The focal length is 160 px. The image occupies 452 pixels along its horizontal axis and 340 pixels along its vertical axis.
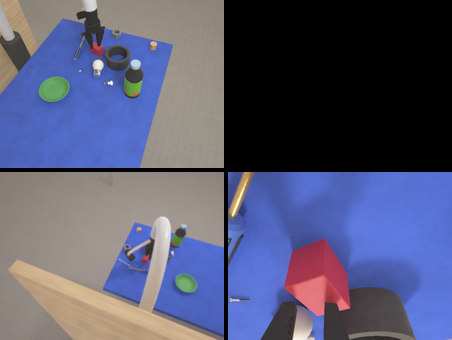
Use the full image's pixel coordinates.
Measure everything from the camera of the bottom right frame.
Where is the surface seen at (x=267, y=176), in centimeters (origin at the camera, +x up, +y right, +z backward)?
(4.7, -4.3, -9.6)

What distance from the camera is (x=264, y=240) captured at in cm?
12.8

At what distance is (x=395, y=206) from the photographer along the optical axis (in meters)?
0.12

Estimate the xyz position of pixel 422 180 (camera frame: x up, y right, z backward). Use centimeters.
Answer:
(4.5, 4.9, -10.5)

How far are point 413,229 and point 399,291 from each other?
0.08 m

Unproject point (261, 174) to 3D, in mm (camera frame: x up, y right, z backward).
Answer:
(48, -47, -95)

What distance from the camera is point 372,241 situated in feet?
0.44

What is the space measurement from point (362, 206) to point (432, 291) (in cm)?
13.7

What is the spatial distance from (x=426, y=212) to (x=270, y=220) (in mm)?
110

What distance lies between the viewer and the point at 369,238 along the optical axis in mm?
133

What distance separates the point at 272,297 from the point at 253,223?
0.332ft

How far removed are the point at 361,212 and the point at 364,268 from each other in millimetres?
59

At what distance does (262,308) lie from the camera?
201 millimetres

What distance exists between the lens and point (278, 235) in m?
0.12

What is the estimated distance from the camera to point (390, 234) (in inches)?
5.16

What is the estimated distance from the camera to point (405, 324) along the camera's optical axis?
16.1 cm

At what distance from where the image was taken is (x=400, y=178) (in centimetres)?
10.3
